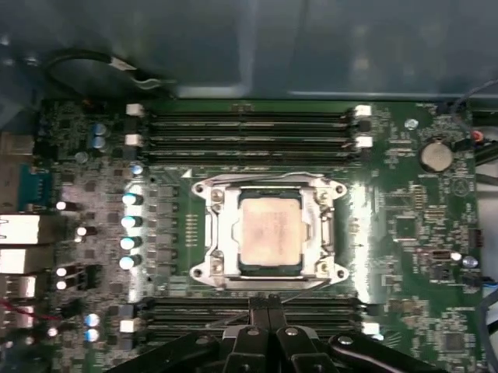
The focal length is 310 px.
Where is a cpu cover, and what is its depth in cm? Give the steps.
Pixel: (218, 232)
Endpoints: (205, 232), (333, 230)
Apparent size = sqrt((333 - 205)^2 + (232 - 230)^2) = 128 px
Actual size ≈ 8.3 cm
Distance = focal length * actual size / apparent size = 310 * 8.3 / 128 = 20.1 cm
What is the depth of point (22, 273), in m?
0.176
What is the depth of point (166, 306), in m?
0.199
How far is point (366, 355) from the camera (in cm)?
9.9
